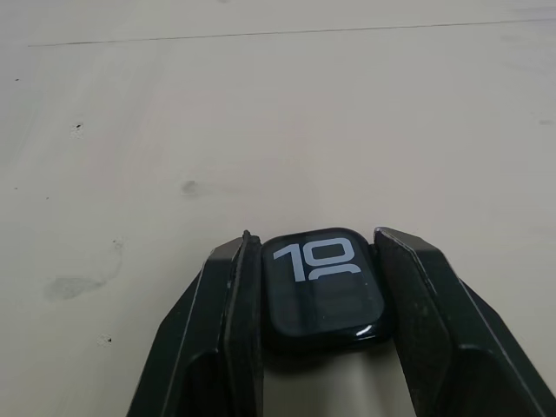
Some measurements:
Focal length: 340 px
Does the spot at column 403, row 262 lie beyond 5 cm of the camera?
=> Yes
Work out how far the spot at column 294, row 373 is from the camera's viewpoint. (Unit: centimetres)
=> About 8.9 cm
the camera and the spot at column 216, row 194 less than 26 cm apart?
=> Yes
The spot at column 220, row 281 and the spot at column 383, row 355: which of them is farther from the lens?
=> The spot at column 383, row 355
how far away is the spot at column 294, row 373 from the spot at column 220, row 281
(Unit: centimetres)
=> About 3.8 cm
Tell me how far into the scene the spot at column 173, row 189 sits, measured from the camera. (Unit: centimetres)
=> About 13.0 cm
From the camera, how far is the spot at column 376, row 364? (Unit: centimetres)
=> About 8.9 cm
